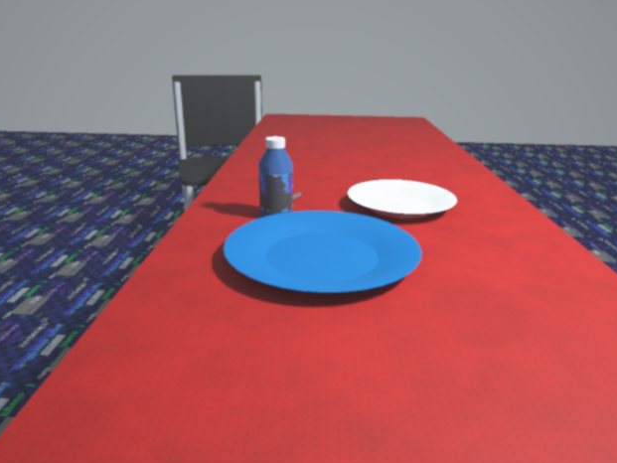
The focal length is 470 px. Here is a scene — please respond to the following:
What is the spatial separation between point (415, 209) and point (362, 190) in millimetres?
112

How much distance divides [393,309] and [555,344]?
0.542ft

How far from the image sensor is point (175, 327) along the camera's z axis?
1.613 ft

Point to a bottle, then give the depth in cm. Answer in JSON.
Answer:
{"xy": [275, 179], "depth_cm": 75.3}

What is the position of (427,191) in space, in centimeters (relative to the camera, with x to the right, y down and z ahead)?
(22.8, -7.7, 89.8)

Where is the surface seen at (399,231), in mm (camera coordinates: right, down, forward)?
(135, 1, 693)

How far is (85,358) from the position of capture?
0.44 metres

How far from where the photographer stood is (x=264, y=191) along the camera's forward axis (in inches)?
30.15

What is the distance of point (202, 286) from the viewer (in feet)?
1.88

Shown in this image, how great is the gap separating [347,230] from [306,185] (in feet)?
0.89

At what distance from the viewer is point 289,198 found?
2.555ft

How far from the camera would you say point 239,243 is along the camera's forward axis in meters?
0.65

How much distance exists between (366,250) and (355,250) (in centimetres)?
1.6

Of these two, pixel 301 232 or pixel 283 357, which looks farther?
pixel 301 232

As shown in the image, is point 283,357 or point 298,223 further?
point 298,223

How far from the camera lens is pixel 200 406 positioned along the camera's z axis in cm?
38.7

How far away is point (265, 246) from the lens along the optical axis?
2.199 feet

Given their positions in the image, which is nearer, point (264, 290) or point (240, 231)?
point (264, 290)

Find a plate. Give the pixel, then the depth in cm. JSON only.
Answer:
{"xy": [322, 251], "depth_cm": 66.2}
